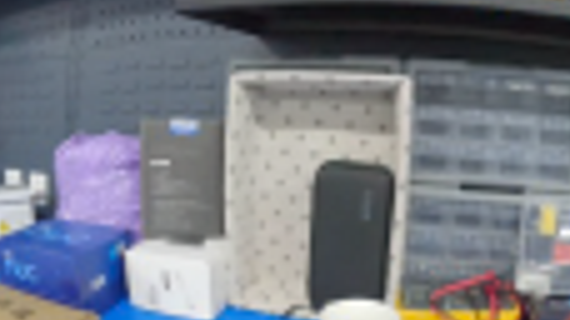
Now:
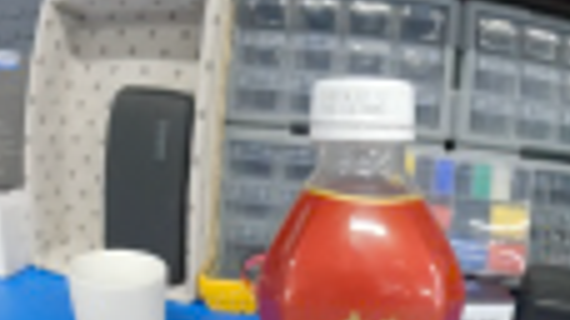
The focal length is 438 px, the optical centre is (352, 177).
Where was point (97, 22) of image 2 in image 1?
[278, 95]
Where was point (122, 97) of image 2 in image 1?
[327, 170]
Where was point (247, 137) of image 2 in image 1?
[424, 194]
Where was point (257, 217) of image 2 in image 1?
[431, 256]
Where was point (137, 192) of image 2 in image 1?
[344, 247]
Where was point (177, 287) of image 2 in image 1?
hidden
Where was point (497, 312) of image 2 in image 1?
out of view
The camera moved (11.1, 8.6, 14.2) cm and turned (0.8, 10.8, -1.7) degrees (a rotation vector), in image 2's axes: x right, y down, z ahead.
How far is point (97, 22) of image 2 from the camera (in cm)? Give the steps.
Match in image 1: (278, 95)
Lens distortion: too large to triangulate
Depth by eye: about 48.8 cm
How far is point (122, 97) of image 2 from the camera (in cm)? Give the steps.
Match in image 1: (327, 170)
Lens distortion: too large to triangulate
Depth by eye: about 42.9 cm
